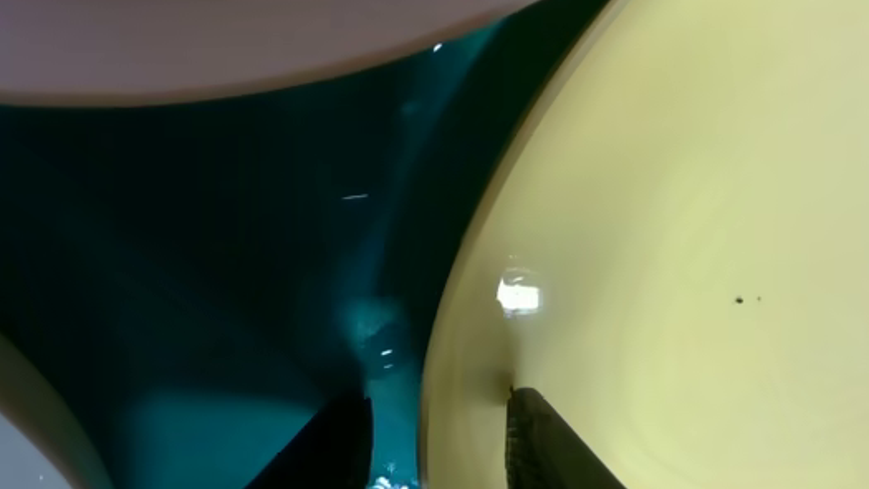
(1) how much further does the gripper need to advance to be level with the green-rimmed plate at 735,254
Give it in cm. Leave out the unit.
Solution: 1.7
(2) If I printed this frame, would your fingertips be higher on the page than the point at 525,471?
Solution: yes
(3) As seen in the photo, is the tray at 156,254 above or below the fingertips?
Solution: above
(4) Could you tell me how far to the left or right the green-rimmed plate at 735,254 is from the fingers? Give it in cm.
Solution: right: 5.7
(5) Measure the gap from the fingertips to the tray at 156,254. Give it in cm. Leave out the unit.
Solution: 5.3
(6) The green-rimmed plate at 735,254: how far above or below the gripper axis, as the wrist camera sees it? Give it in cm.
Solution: up: 2.2
